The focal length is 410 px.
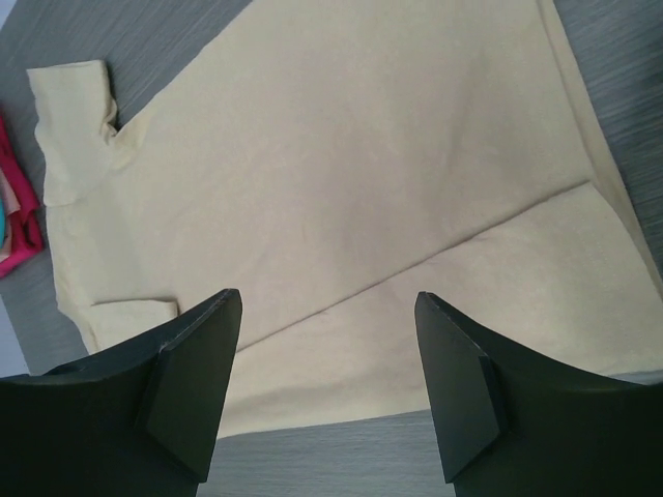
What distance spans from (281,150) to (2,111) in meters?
0.509

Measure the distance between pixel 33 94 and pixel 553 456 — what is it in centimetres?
67.1

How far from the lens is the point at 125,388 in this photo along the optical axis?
6.7 cm

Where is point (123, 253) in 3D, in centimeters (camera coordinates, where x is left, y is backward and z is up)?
(25.2, -48.5, -0.6)

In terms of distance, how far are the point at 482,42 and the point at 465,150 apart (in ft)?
0.209

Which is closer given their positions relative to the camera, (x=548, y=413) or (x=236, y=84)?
(x=548, y=413)

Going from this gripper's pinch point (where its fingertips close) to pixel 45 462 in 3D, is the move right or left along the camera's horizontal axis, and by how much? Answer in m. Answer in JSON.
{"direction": "left", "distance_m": 0.036}

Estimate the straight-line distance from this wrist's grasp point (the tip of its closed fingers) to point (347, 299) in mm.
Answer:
184

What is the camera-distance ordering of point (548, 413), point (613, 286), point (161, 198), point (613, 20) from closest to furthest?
point (548, 413), point (613, 20), point (613, 286), point (161, 198)

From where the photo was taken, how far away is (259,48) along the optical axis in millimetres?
326

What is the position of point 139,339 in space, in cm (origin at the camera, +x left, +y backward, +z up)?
(4.5, -9.3, -2.1)

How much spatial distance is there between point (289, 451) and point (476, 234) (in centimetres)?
28.8

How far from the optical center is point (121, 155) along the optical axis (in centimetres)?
44.9

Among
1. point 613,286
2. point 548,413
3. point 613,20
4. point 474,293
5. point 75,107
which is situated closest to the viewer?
point 548,413

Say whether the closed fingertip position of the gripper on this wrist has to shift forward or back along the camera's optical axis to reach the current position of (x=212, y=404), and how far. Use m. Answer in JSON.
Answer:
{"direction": "back", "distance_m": 0.034}

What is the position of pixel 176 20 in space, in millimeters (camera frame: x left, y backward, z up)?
(143, -368, 209)

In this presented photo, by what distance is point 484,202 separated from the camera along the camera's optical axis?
0.853ft

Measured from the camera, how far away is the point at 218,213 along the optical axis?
38.8 centimetres

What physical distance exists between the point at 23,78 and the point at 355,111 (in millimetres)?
502

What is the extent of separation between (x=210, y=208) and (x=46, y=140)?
1.017 feet

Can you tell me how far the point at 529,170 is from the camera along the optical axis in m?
0.243

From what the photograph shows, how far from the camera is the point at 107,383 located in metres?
0.062

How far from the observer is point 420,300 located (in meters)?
0.141

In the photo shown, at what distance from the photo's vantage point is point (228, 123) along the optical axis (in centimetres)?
35.9

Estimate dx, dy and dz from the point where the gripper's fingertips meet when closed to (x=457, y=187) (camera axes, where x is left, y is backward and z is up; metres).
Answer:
(-0.085, -0.118, 0.058)

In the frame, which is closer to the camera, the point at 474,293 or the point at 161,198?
the point at 474,293

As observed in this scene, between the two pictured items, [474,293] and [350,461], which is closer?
[474,293]
